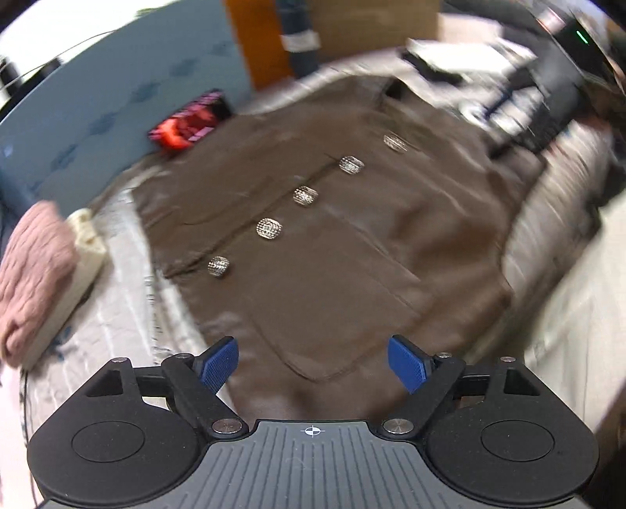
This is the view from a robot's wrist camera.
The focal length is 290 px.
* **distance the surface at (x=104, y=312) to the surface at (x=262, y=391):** 21.8 cm
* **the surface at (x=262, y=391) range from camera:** 19.7 cm
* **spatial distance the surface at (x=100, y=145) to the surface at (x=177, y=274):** 29.3 cm
